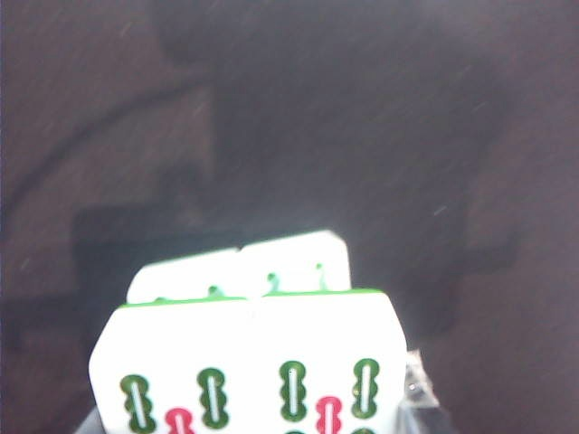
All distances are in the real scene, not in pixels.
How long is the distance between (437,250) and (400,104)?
0.060 meters

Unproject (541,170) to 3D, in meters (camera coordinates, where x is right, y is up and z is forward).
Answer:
(0.100, 0.020, 0.169)

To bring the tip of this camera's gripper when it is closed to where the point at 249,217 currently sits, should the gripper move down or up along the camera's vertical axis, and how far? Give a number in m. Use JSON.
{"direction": "up", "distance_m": 0.038}

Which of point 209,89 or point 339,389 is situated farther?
point 209,89

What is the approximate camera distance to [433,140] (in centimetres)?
15.6

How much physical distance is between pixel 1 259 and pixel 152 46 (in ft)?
0.271

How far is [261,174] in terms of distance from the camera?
144 millimetres

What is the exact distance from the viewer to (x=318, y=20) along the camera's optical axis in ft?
0.452

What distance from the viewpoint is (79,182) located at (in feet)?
0.431

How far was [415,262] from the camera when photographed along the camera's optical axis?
16.4 centimetres

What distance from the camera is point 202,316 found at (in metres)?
0.093

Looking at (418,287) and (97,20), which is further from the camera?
(418,287)

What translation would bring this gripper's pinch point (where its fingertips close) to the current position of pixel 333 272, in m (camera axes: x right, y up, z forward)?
(0.021, 0.020, 0.039)

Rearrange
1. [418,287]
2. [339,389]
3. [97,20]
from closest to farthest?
1. [339,389]
2. [97,20]
3. [418,287]

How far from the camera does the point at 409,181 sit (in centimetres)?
15.7

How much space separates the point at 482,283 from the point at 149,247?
134mm

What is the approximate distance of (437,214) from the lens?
16.2 centimetres

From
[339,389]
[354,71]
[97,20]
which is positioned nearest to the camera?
[339,389]

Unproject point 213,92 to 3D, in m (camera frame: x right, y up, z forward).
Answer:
(-0.027, 0.041, 0.135)

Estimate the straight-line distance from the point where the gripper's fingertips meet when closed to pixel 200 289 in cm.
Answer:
3.9

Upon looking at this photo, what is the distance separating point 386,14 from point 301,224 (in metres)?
0.079

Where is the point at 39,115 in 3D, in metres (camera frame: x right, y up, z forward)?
(-0.078, 0.031, 0.125)

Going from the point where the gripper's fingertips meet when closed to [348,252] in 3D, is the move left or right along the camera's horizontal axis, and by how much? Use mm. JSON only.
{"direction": "right", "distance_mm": 29}

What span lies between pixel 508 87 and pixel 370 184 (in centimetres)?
6.6

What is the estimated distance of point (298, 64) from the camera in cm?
13.9

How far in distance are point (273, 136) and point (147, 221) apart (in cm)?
5.2
